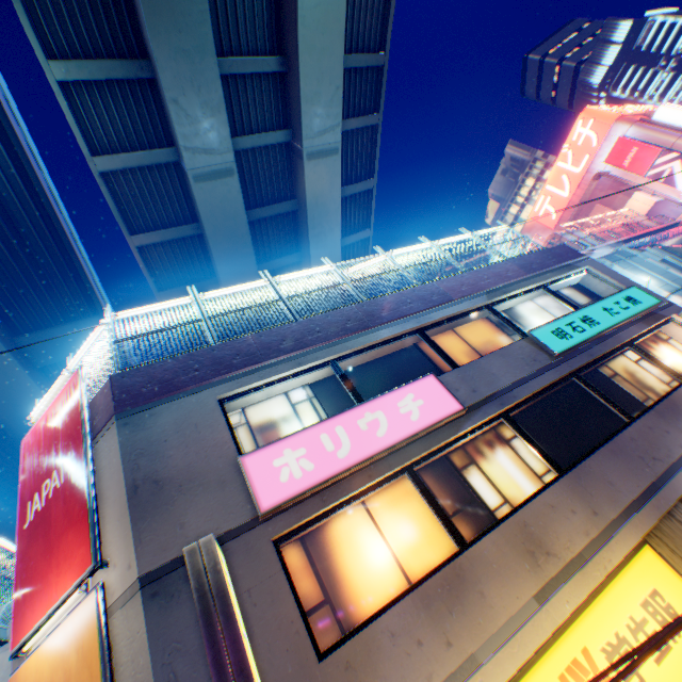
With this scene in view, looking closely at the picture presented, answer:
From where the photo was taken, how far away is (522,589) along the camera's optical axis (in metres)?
5.18

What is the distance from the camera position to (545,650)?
4.79m

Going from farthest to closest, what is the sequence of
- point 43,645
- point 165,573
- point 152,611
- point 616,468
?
1. point 616,468
2. point 43,645
3. point 165,573
4. point 152,611

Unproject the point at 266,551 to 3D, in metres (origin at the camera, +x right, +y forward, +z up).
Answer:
(-1.13, 5.21, -3.21)

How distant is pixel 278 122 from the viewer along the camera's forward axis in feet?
54.1

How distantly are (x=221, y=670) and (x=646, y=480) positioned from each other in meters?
7.93

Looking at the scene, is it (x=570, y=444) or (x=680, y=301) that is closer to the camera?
(x=570, y=444)

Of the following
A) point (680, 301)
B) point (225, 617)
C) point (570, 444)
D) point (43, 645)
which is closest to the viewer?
point (225, 617)

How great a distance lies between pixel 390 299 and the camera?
9.98 meters

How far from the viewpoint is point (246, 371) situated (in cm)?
763

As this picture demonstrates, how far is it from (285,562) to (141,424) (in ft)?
12.0

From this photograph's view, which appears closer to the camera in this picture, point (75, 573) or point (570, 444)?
point (75, 573)

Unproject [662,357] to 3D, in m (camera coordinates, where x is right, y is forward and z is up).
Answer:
(9.76, 10.36, -0.50)

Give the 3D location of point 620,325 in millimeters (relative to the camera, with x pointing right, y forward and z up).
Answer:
(8421, 10266, 465)

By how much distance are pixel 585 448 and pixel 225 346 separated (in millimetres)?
8683

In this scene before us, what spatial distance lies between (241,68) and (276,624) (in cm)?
1818

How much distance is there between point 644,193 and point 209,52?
42975mm

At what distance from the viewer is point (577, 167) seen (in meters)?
40.9

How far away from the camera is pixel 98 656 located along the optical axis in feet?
14.7

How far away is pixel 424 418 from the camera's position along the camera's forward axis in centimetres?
703

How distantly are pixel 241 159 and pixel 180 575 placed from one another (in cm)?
1726

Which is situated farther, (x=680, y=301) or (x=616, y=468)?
(x=680, y=301)

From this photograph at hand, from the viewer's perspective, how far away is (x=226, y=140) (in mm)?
14469
